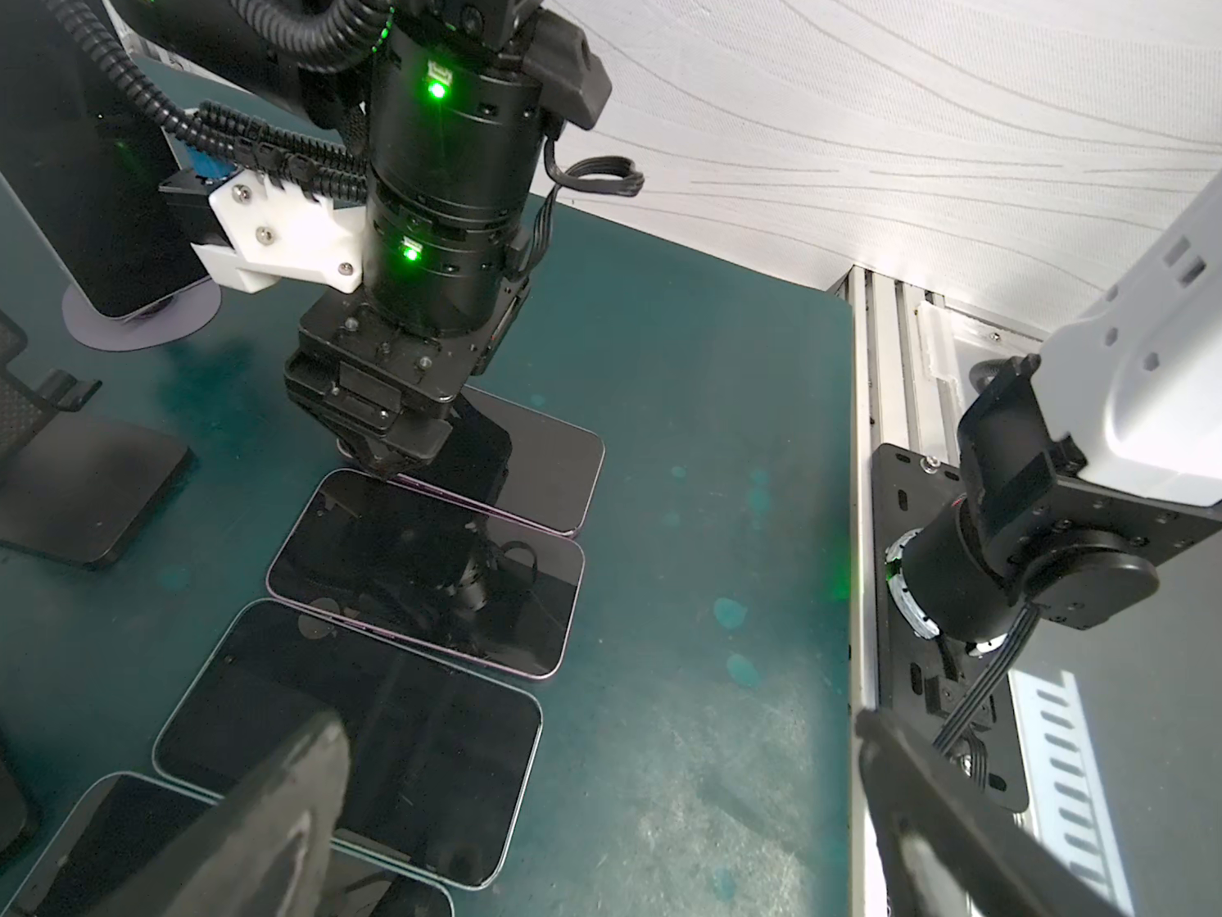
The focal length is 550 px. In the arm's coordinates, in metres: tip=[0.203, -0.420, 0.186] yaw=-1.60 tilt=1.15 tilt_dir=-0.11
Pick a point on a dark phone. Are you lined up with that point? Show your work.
Dark phone: pixel (443, 729)
Spot straight below the gripper: (522, 842)
Offset right in the image ≈ -0.038 m
Offset up in the image ≈ 0.037 m
Image right, in the arm's axes = (cos(yaw), sin(yaw)) = (cos(-1.60), sin(-1.60)) = (-0.029, -1.000)
Image up, in the arm's axes = (-sin(yaw), cos(yaw)) = (1.000, -0.029)
Move = offset right × image right + offset up × image up = -0.038 × (-0.029, -1.000) + 0.037 × (1.000, -0.029) = (0.038, 0.037) m
Goal = tip + move = (0.203, -0.420) + (0.038, 0.037) = (0.241, -0.383) m
Length of the move = √(0.038² + 0.037²) = 0.053 m
Lined up (within 0.02 m)? 0.053 ≥ 0.02, so no
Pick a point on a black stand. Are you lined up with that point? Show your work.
Black stand: pixel (88, 477)
Spot straight below the gripper: (522, 842)
Offset right in the image ≈ -0.229 m
Offset up in the image ≈ 0.139 m
Image right, in the arm's axes = (cos(yaw), sin(yaw)) = (cos(-1.60), sin(-1.60)) = (-0.029, -1.000)
Image up, in the arm's axes = (-sin(yaw), cos(yaw)) = (1.000, -0.029)
Move = offset right × image right + offset up × image up = -0.229 × (-0.029, -1.000) + 0.139 × (1.000, -0.029) = (0.146, 0.225) m
Goal = tip + move = (0.203, -0.420) + (0.146, 0.225) = (0.349, -0.195) m
Length of the move = √(0.146² + 0.225²) = 0.268 m
Lined up (within 0.02 m)? 0.268 ≥ 0.02, so no
